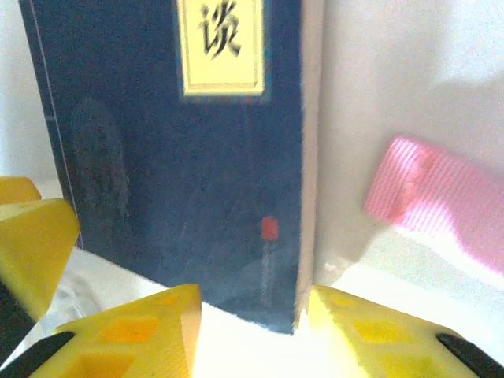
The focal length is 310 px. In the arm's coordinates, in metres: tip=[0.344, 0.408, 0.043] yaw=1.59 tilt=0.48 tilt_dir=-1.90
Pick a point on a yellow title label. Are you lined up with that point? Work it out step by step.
Yellow title label: at (220, 46)
Spot straight below the gripper: (270, 278)
Offset right in the image ≈ -0.016 m
Offset up in the image ≈ 0.072 m
Image right, in the arm's axes = (cos(yaw), sin(yaw)) = (cos(1.59), sin(1.59)) = (-0.019, 1.000)
Image up, in the arm's axes = (-sin(yaw), cos(yaw)) = (-1.000, -0.019)
Move = offset right · image right + offset up · image up = -0.016 · (-0.019, 1.000) + 0.072 · (-1.000, -0.019) = (-0.072, -0.017) m
Goal = tip + move = (0.344, 0.408) + (-0.072, -0.017) = (0.272, 0.391) m
Distance to move = √((-0.072)² + (-0.017)²) = 0.074 m
Lined up (within 0.02 m)? 0.074 ≥ 0.02, so no
